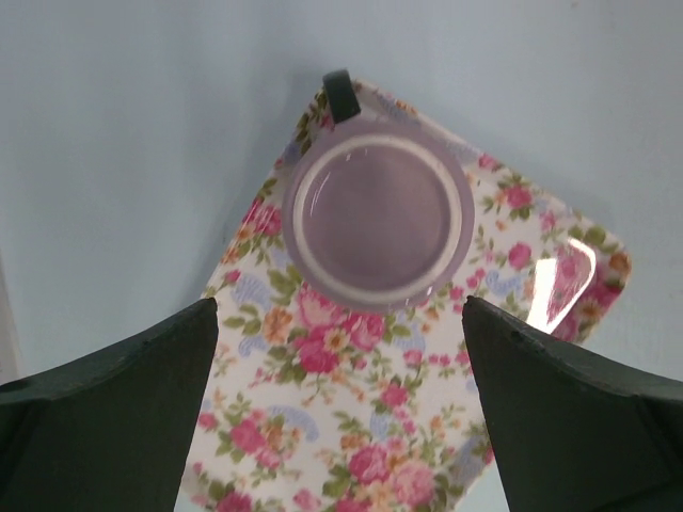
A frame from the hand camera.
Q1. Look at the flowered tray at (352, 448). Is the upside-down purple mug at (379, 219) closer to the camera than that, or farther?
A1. Closer

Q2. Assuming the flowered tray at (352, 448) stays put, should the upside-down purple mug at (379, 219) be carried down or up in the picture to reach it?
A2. Down

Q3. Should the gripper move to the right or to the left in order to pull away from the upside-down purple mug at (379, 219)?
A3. Left

